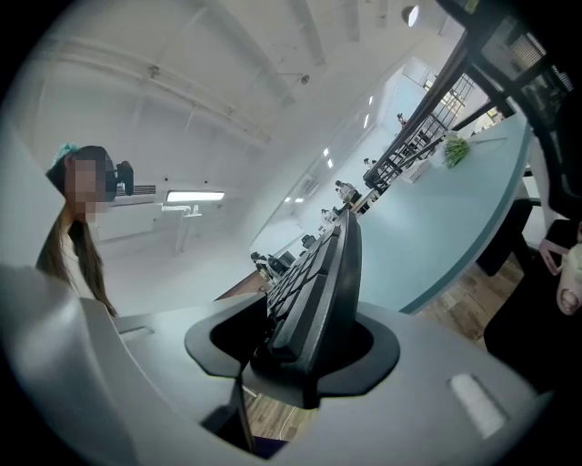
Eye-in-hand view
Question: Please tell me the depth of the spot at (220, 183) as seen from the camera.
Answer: 2.92 m.

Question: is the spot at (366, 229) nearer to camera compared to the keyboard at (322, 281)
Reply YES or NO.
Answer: NO.

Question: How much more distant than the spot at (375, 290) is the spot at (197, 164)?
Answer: 1.82 m.

